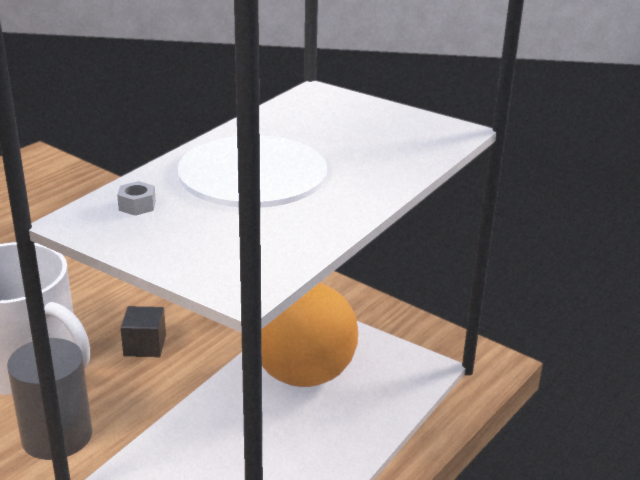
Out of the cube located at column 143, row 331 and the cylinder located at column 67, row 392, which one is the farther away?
The cube
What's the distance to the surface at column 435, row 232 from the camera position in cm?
260.2 centimeters
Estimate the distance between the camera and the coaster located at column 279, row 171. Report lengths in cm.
55.9 centimeters
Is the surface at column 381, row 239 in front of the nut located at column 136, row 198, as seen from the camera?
No
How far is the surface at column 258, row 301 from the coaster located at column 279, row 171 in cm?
15.4 centimeters
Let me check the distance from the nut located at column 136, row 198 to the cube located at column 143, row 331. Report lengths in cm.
23.6 centimeters
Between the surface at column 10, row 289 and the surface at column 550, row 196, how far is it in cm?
226.9 centimeters
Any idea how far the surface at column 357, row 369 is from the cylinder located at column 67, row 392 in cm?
22.1 centimeters
